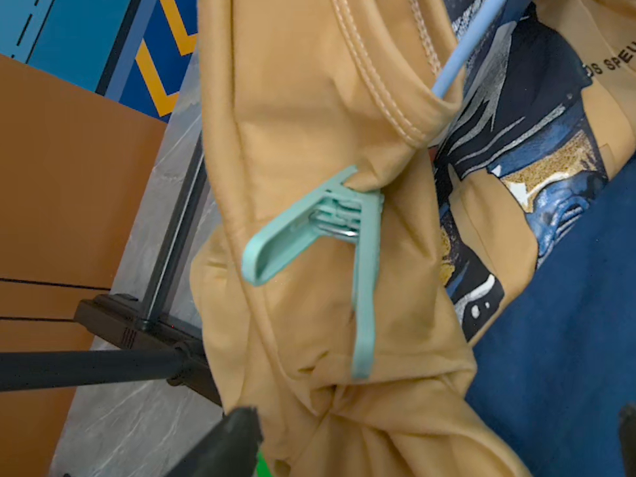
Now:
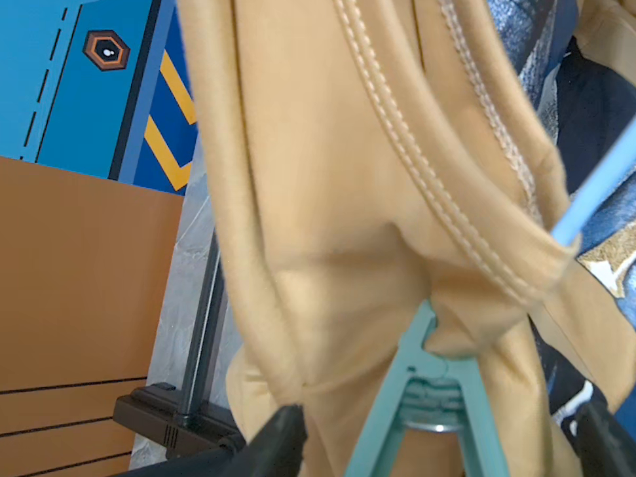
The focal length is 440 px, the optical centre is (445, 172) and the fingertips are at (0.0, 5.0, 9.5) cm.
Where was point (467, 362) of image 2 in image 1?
[371, 195]
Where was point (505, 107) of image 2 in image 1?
[432, 22]
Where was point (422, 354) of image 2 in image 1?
[340, 186]
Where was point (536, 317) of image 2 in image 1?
[459, 222]
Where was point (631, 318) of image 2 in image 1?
[534, 229]
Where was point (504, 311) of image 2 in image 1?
[397, 148]
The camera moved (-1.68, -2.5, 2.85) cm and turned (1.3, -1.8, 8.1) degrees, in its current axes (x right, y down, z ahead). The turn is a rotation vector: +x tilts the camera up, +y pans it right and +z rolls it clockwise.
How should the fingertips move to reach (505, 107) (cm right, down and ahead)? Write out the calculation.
Match in image 1: (432, 22)
Lens distortion: small, but non-square pixels can throw off triangulation
Estimated depth ≈ 8.3 cm
Right of the camera = (x − centre x) × depth / focal length = (505 − 445) × 8.3 / 440 = 1.1 cm
Down from the camera = (y − centre y) × depth / focal length = (107 − 172) × 8.3 / 440 = -1.2 cm
Offset = (right, down, depth) − fingertips = (1.1, -1.2, 8.3) − (0.0, 5.0, 9.5) = (1.1, -6.2, -1.2) cm
Between the fingers? no
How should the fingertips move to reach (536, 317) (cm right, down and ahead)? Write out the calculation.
Match in image 1: (459, 222)
Lens distortion: small
With the camera's turn undone = (459, 222) rotated by (-1.3, 1.8, -8.1) degrees = (481, 229)
Shift in y = 229 − 317 = -88 px
Pixels from centre = 229 − 172 = 57 px
Depth = (focal length × move down − pixels from centre × move ahead) / shift = (440 × (-2.5) − 57 × 2.85) / (-88) = (-1100 − 162.45) / (-88) = -1262.45 / (-88) = 14.3 cm
Right of the camera ≈ 2.9 cm
Down from the camera ≈ 4.4 cm
Offset = (right, down, depth) − fingertips = (2.9, 4.4, 14.3) − (0.0, 5.0, 9.5) = (2.9, -0.6, 4.8) cm
Between the fingers? no
